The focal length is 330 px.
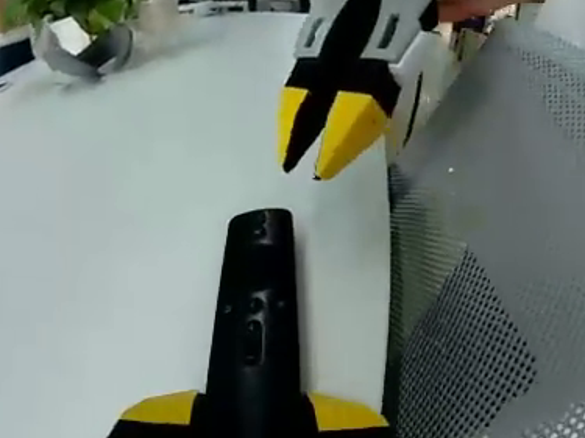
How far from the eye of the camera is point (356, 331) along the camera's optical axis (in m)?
0.150

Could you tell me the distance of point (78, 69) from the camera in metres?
0.399

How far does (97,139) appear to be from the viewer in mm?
287

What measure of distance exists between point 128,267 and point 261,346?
0.100m

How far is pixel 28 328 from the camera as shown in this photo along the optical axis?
5.08 inches

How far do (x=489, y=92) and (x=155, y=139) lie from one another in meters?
0.283

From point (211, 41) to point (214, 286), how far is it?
0.694 metres

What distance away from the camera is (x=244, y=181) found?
238 mm

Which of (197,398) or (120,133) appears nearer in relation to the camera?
(197,398)

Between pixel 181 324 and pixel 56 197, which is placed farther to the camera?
pixel 56 197

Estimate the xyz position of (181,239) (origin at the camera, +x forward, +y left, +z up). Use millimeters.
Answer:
(190, 66, -12)

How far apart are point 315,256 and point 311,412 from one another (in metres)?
0.101

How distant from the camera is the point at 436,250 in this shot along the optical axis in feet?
0.666

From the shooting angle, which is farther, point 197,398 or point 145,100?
point 145,100

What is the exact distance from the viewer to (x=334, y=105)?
162 mm

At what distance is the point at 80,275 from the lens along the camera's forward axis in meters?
0.161

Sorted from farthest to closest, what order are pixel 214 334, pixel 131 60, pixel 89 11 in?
pixel 131 60 > pixel 89 11 > pixel 214 334

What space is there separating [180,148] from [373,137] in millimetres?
176

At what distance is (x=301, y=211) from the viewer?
0.215 metres

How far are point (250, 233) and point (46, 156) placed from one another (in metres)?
0.262

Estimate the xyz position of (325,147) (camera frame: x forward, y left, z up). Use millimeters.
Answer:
(164, -17, 36)

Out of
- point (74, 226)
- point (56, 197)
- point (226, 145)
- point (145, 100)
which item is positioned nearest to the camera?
point (74, 226)

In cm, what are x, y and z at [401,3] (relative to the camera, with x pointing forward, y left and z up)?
(14.5, -6.2, 11.7)
